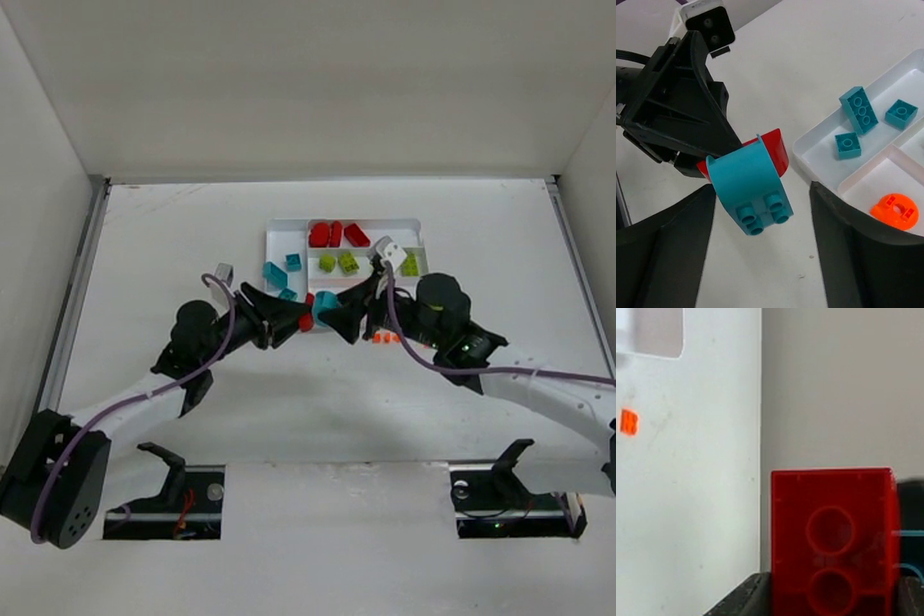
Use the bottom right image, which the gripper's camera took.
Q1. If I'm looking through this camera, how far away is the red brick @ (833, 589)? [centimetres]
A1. ~13.8 centimeters

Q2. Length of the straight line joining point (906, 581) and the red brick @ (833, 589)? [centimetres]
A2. ~1.9 centimeters

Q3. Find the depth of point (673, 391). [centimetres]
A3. ~50.4 centimeters

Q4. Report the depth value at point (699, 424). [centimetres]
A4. ~56.4 centimeters

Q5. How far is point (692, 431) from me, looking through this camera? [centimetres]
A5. ~54.9 centimeters

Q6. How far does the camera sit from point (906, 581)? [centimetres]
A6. ~13.1 centimeters

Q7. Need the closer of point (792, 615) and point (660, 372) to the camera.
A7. point (792, 615)

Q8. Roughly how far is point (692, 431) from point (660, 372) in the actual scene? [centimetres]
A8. ~8.1 centimeters

